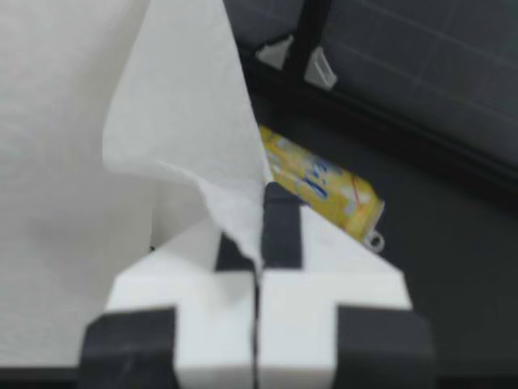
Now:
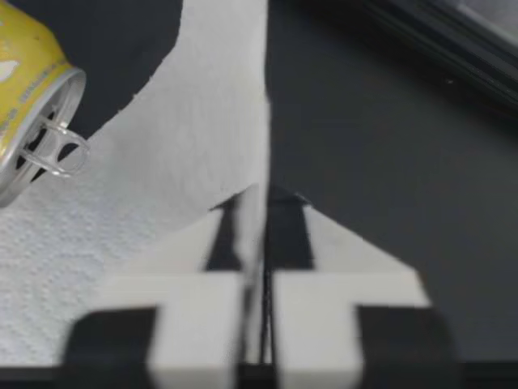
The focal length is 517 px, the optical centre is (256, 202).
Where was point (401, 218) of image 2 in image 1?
out of view
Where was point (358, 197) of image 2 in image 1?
[507, 274]
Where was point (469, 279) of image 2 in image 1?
out of view
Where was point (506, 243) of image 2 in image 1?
out of view
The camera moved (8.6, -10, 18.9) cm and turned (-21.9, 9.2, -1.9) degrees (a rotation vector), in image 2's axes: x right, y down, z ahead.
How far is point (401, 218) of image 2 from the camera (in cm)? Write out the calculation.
Same point in image 1: out of view, so can't triangulate
Depth ≈ 25.5 cm
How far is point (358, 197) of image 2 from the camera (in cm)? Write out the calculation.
Same point in image 1: (507, 274)
Lens distortion: small
With the camera's turn undone = (507, 274) rotated by (21.9, -9.2, 1.9) degrees = (415, 81)
Disparity in y = 81 − 197 = -116 px
Pixels from centre = 81 − 202 = -121 px
Depth = (focal length × move down − pixels from centre × move ahead) / disparity = (517 × (-10) − (-121) × 18.9) / (-116) = (-5170 − (-2286.9)) / (-116) = -2883.1 / (-116) = 24.9 cm
